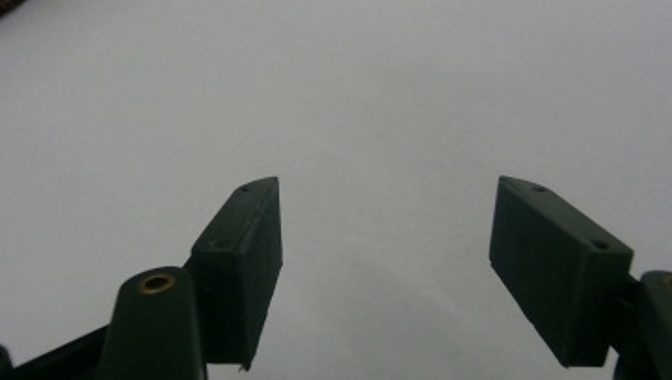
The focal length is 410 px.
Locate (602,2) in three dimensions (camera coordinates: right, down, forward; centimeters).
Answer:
(14.2, -10.0, 21.0)

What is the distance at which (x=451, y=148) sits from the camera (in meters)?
0.18

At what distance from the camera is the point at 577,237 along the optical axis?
0.07m

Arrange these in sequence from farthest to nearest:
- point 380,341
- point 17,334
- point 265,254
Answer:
point 17,334 > point 380,341 > point 265,254

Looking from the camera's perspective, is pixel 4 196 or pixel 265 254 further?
pixel 4 196

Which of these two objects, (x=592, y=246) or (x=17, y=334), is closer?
(x=592, y=246)

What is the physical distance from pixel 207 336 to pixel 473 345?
11.0 centimetres

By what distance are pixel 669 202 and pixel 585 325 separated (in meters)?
0.13

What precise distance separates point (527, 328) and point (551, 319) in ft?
0.27

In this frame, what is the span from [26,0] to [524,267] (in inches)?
14.07

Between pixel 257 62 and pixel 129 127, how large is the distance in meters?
0.08

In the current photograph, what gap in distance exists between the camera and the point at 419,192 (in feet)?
0.58

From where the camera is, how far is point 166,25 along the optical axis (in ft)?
0.83

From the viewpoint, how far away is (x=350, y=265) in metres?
0.17

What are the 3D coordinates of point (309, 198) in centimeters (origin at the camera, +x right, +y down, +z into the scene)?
(-1.2, 0.4, 18.5)

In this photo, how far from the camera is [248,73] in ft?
0.74

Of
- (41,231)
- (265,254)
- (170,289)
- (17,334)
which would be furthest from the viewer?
(41,231)

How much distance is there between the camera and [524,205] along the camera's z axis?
0.280 ft

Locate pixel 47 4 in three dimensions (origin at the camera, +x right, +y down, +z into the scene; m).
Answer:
(-0.197, -0.127, 0.282)

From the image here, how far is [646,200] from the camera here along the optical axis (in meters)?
0.16

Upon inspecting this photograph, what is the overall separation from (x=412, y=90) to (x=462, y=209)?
0.225 ft

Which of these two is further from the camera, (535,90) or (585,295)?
(535,90)

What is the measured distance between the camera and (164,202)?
197mm
